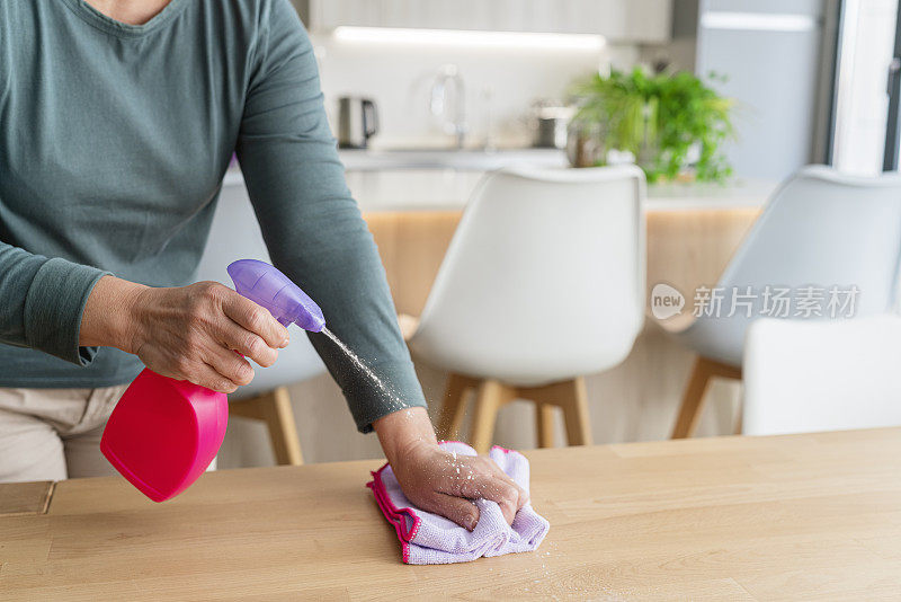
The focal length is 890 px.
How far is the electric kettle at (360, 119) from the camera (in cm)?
409.0
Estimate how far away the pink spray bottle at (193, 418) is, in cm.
68.4
